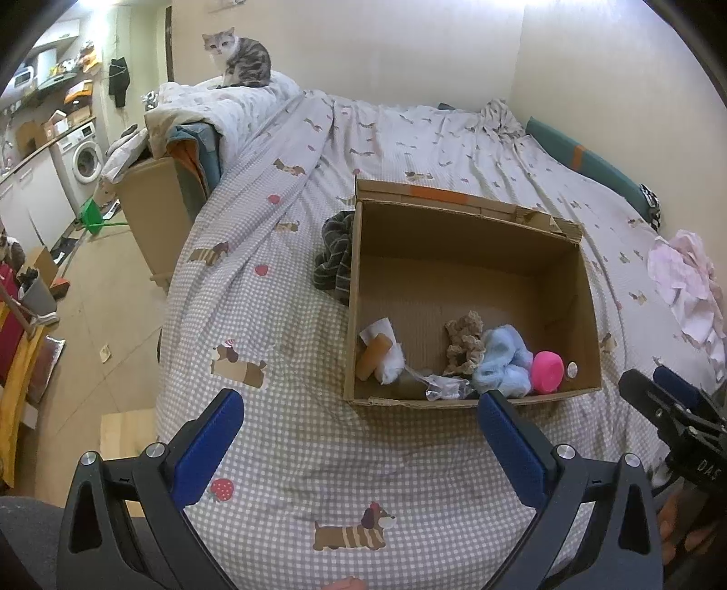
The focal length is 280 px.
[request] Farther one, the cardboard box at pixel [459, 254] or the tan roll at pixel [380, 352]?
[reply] cardboard box
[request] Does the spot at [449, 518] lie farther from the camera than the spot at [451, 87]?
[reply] No.
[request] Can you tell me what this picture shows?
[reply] A gripper's jaws reach over a bed with a dachshund-patterned cover, where an open cardboard box holds a few small items, while a grey and white cat sits at the far corner near a laundry area.
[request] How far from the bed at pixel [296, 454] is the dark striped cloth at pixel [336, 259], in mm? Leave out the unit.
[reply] 240
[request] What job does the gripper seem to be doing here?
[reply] Probably putting items into a box or taking them out.
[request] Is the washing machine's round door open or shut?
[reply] It looks shut.
